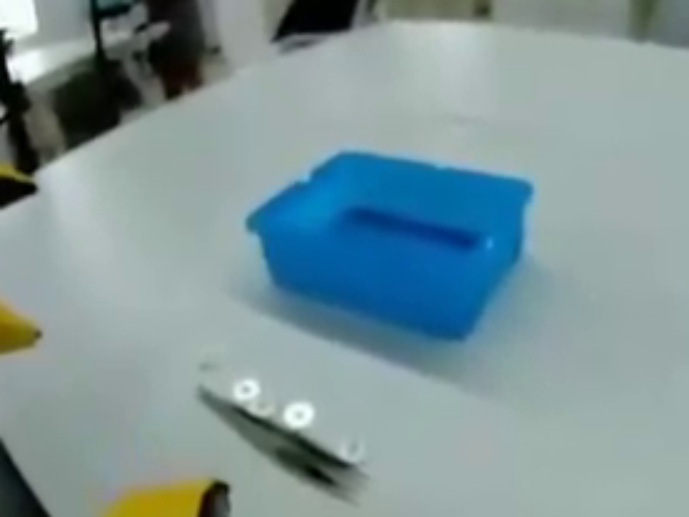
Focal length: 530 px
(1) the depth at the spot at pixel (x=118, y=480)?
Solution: ~26.7 centimetres
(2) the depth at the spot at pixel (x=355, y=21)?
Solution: ~180.2 centimetres
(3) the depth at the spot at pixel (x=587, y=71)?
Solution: ~72.7 centimetres
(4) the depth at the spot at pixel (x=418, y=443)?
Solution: ~26.0 centimetres
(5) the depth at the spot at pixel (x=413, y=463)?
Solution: ~25.0 centimetres
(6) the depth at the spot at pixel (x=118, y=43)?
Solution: ~203.4 centimetres
